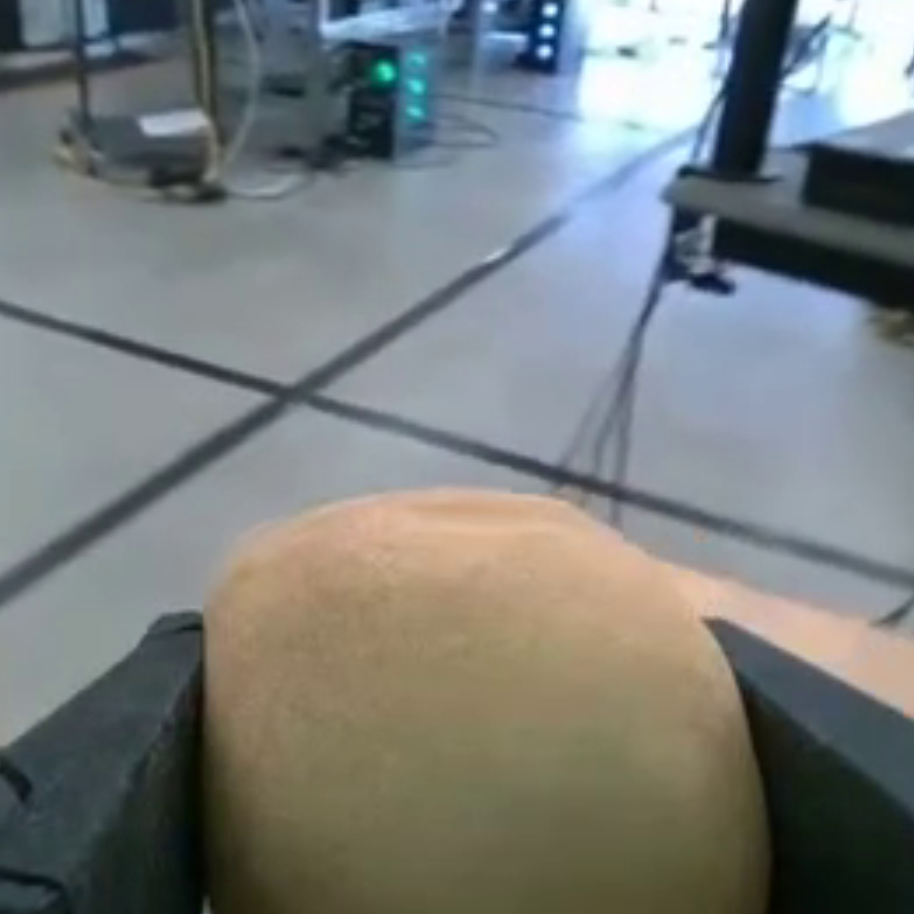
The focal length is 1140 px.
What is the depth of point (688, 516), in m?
2.464
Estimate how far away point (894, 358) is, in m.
3.244
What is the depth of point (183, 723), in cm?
8.7
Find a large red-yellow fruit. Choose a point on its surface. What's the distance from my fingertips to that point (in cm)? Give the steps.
Where the fingertips would meet: pixel (457, 661), depth ≈ 11.0 cm
Large red-yellow fruit: pixel (488, 849), depth ≈ 8.3 cm
Ahead = object depth − fingertip depth = 8.3 − 11.0 = -2.7 cm
Right of the fingertips ≈ 0.0 cm
Down from the fingertips ≈ 0.9 cm
Distance = √(ahead² + right² + down²) = √((-2.7)² + 0.0² + 0.9²) = 2.8 cm
